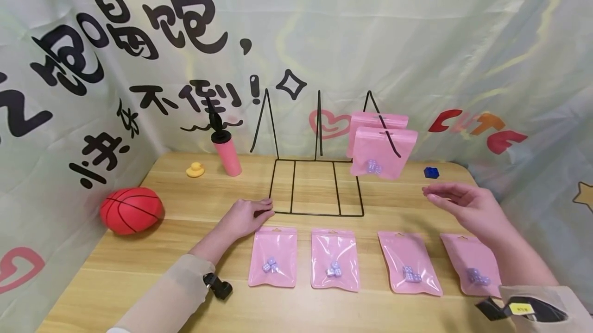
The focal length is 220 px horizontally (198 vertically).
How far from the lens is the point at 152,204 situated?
51.1 cm

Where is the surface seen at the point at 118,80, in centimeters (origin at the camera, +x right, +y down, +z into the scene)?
(-41.1, -22.6, 51.3)

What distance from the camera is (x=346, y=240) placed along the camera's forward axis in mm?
516

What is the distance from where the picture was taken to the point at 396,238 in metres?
0.521

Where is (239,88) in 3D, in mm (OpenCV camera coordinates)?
(-125, -202, 507)

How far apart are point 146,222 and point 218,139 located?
10.64 inches

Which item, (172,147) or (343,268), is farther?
(172,147)

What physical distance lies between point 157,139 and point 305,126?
471mm

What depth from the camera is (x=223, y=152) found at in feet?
1.934

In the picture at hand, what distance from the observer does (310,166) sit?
69.2cm

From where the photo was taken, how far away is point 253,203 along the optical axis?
0.524m

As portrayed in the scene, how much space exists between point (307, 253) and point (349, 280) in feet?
0.342

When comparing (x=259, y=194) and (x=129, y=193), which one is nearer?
(x=129, y=193)

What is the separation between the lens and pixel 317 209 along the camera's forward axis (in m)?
0.583

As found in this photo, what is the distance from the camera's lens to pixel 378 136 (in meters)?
0.401

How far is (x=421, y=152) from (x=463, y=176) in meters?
0.147

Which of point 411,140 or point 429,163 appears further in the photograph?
point 429,163

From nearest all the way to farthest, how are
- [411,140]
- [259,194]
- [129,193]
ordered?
[411,140] < [129,193] < [259,194]

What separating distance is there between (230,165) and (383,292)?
0.506 m

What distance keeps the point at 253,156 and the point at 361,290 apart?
49.8 centimetres

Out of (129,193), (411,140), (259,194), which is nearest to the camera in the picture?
(411,140)

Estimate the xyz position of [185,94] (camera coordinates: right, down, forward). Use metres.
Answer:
(-0.268, -0.199, 0.541)

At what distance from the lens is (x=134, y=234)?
53.8cm
